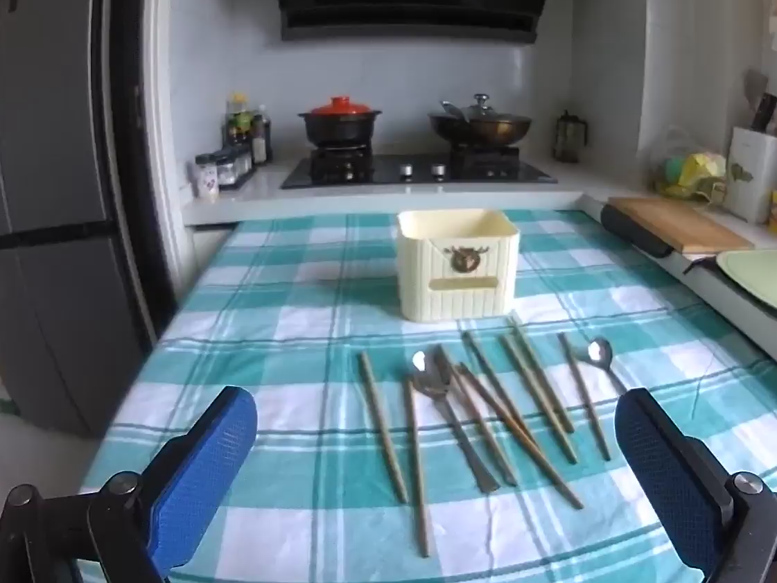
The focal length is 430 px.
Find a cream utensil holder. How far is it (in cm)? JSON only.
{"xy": [455, 258], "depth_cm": 56.4}
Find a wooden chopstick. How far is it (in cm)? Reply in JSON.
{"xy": [367, 368], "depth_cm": 49.7}
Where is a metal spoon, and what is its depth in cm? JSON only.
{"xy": [432, 380], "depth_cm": 46.5}
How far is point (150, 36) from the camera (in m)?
0.680
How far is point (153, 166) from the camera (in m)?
0.803
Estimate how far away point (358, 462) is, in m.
0.369
